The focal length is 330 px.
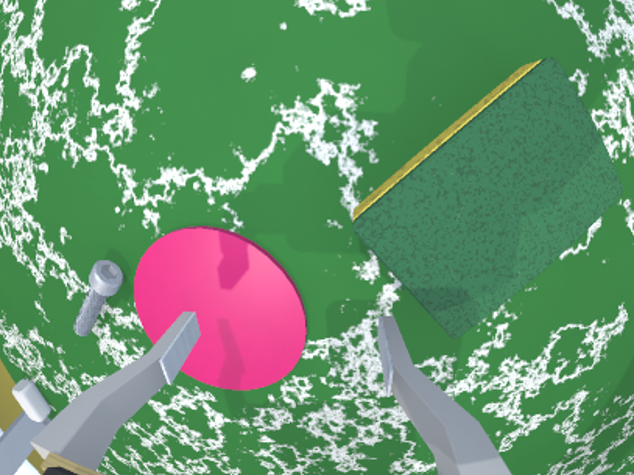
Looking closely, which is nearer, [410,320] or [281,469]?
[410,320]

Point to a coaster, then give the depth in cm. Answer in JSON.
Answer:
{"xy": [226, 304], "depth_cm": 15.1}

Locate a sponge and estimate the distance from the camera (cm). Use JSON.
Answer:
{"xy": [493, 198], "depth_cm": 10.2}

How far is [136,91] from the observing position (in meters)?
0.127

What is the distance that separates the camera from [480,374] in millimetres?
154

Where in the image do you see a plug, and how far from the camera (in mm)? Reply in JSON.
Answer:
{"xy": [31, 401], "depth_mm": 207}

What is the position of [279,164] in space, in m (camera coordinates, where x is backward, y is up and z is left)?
(-0.132, 0.030, 0.016)

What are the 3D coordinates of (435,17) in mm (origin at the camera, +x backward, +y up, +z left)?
(-105, 90, -46)

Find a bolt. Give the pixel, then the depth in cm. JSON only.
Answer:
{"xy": [103, 284], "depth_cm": 14.1}

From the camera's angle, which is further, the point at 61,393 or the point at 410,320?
the point at 61,393

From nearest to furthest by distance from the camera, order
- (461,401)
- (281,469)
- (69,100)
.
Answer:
(69,100) < (461,401) < (281,469)

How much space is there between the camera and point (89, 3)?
0.113m

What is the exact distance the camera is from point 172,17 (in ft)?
0.376

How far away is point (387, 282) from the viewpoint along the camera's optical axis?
0.468 ft

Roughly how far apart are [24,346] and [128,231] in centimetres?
21.0

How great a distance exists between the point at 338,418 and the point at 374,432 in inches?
1.04

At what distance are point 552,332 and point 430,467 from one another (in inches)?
5.29

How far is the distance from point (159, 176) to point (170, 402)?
15.2 centimetres

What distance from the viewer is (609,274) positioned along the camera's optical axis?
12.7 centimetres

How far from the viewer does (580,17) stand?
0.091m

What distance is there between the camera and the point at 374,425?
174 mm
